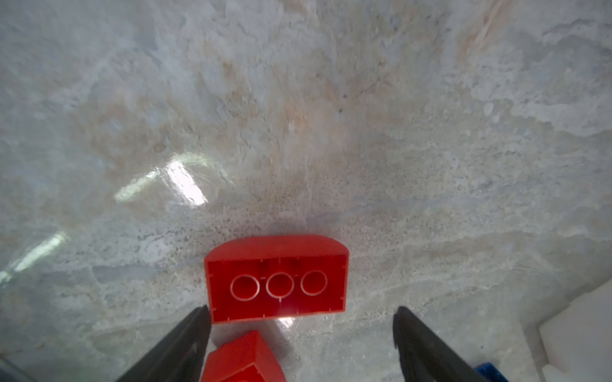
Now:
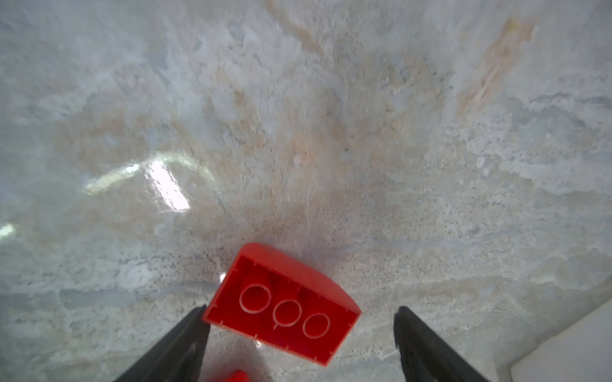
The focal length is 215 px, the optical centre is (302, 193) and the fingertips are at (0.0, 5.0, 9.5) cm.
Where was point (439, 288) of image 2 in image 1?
[453, 247]
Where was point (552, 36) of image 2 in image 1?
out of view
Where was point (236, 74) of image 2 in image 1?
[223, 46]
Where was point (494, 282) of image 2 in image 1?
[514, 238]
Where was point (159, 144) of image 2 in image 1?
[159, 124]
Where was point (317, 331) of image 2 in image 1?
[318, 288]
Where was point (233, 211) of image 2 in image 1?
[234, 183]
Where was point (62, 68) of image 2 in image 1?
[66, 61]
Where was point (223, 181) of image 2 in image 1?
[223, 155]
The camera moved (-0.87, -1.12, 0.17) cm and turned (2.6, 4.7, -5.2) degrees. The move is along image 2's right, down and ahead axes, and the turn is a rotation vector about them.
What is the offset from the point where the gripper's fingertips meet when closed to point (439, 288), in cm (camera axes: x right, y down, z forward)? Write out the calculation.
Same point in image 1: (453, 247)
Lens distortion: small, but non-square pixels can throw off triangulation
Depth by eye: about 13.7 cm
Right of the camera: about 8.8 cm
Down from the camera: about 5.7 cm
Offset = (right, down, depth) - fingertips = (8.8, 5.7, 13.7) - (0.0, 5.0, 9.5) = (8.8, 0.7, 4.2) cm
Would the fingertips close on that exact spot? no
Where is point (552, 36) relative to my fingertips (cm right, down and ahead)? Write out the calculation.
Same point in image 1: out of view, so can't triangulate
Depth by eye: about 11.4 cm
Right of the camera: about 13.3 cm
Down from the camera: about -7.8 cm
Offset = (right, down, depth) - fingertips = (13.3, -7.8, 11.4) - (0.0, 5.0, 9.5) = (13.3, -12.8, 1.9) cm
Would the fingertips close on that exact spot? no
